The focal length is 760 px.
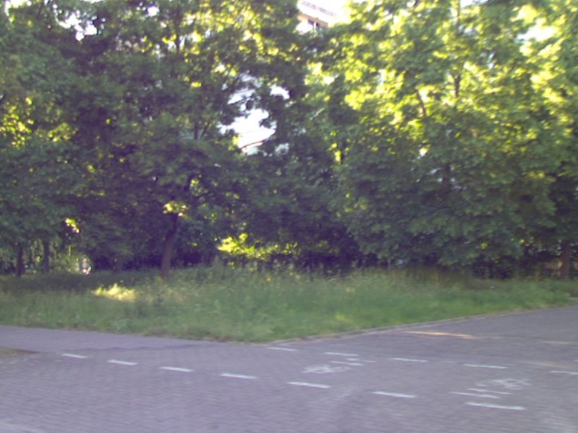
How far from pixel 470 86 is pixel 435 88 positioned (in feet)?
14.8

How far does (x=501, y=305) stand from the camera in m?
19.6

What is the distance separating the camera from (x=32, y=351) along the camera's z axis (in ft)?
37.2

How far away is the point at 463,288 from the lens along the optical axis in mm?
21967

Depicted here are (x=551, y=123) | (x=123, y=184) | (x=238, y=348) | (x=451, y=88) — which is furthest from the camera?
(x=551, y=123)

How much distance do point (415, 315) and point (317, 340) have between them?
4.26 m

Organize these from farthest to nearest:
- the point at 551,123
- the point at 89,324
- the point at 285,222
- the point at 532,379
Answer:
the point at 551,123
the point at 285,222
the point at 89,324
the point at 532,379

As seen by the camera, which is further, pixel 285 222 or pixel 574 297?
pixel 574 297

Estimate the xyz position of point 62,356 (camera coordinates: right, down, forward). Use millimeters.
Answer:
(-3331, 2001, 10734)

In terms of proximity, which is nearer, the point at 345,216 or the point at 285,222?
the point at 285,222

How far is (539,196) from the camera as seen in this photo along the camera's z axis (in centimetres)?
2372

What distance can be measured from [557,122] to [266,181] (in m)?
8.91

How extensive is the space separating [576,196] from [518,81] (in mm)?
6453

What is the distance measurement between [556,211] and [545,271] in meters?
7.21

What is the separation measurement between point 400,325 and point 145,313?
5.05m

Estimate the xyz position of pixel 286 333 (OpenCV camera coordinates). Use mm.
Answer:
(-64, 1923, 12847)

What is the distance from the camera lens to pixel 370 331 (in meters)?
14.3

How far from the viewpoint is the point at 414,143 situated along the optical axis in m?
23.3

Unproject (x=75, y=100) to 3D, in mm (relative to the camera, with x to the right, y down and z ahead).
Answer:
(-5895, -3127, 20381)

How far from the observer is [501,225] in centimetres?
2164

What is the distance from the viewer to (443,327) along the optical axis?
15.5 meters

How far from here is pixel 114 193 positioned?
1936cm

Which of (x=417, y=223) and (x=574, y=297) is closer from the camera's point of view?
(x=417, y=223)
